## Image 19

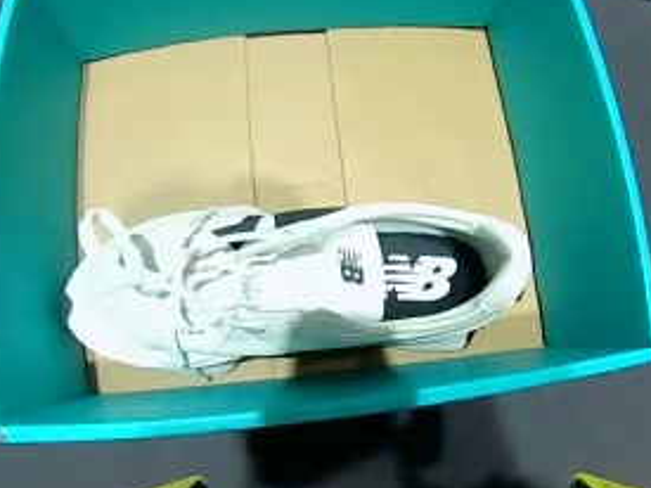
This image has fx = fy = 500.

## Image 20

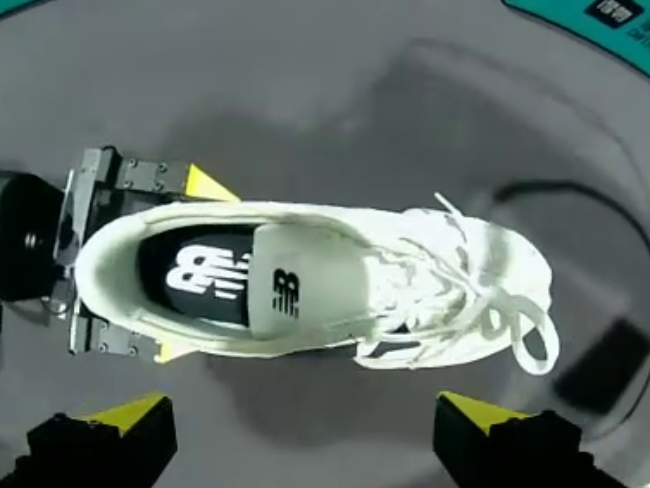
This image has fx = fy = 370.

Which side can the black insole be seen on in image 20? Left.
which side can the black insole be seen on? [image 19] Right.
